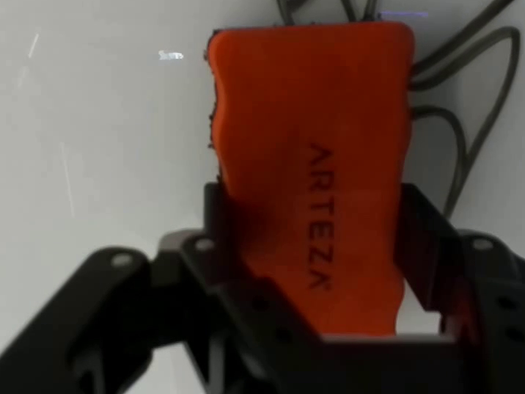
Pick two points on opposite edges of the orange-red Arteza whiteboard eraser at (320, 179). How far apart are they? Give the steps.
Actual size ≈ 4.9 cm
Opposite edges: (222, 179), (400, 179)
Size in the image = 400 − 222 = 178 px
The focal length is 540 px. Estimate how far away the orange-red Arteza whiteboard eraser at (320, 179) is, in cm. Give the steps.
Distance from the camera = focal length × actual size / size in the image = 540 × 4.9 / 178 = 14.9 cm
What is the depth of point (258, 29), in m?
0.14
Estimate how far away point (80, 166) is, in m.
0.18
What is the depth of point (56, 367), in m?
0.09
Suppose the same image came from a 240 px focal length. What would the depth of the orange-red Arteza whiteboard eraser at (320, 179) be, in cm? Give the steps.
Distance from the camera = focal length × actual size / size in the image = 240 × 4.9 / 178 = 6.6 cm
